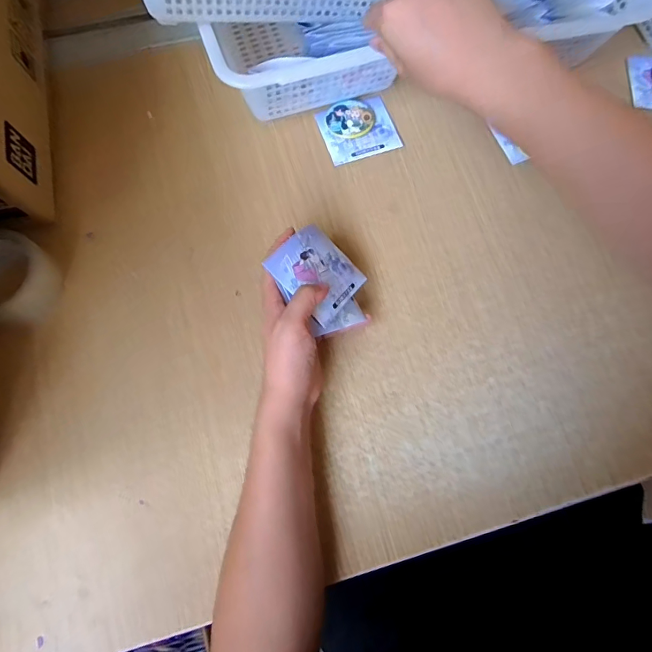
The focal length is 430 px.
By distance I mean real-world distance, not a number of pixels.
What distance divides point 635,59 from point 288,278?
1.913 feet

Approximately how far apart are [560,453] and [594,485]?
0.05 m

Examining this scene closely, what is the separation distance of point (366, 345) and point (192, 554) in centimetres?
27.3

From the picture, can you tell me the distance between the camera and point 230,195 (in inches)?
20.91

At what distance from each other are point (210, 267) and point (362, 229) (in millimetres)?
185

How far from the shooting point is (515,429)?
0.46 meters

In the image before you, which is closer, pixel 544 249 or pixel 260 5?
pixel 260 5

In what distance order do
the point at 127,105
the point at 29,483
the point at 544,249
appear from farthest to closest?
the point at 127,105
the point at 544,249
the point at 29,483

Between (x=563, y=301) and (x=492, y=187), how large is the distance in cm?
16.2

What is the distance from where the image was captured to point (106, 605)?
0.40 m

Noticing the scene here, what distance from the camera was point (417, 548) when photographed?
42.4cm

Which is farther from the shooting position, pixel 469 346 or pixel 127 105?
pixel 127 105

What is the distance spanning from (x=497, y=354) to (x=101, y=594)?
0.47 m

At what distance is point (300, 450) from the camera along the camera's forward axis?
1.291 ft

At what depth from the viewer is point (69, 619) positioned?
0.39 m

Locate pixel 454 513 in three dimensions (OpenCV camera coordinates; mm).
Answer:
(130, 190, 433)

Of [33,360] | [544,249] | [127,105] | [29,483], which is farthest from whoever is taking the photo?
[127,105]

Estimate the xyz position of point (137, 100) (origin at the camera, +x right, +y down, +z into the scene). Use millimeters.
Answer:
(-249, -298, 564)

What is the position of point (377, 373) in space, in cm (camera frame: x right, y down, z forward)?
(5.6, 5.2, 47.0)

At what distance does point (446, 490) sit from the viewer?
0.44m

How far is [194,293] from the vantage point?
0.49m

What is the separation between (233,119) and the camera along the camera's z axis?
560 millimetres
